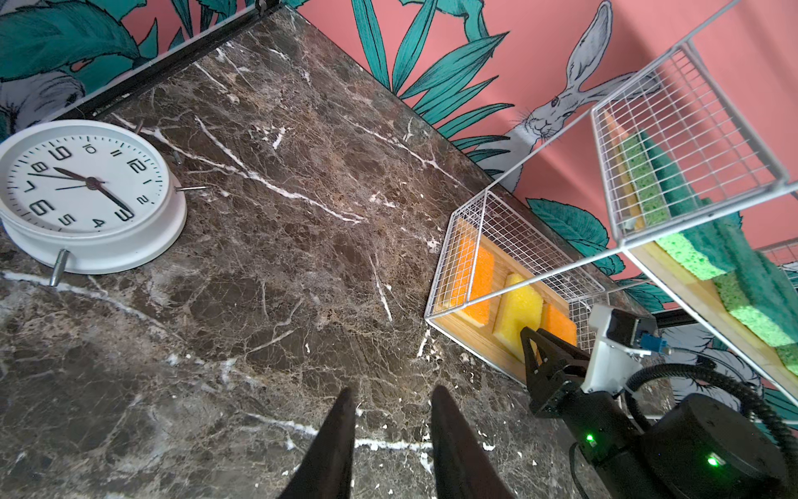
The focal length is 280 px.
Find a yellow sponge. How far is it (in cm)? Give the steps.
Pixel: (522, 302)
Edge pixels: (511, 352), (526, 285)
Size in the image = √((526 − 511)² + (352 − 285)²) = 69 px
Real size ≈ 10.9 cm
Depth = focal length × real size ÷ size in the image = 280 × 10.9 ÷ 69 = 44.2 cm
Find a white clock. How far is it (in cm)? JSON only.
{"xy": [92, 200], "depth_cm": 22.0}
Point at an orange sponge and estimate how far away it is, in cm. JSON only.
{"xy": [555, 321], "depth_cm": 47.8}
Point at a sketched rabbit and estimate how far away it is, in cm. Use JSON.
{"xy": [547, 118], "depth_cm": 53.5}
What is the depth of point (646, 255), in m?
0.197
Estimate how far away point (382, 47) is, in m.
0.528
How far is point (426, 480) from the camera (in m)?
0.307
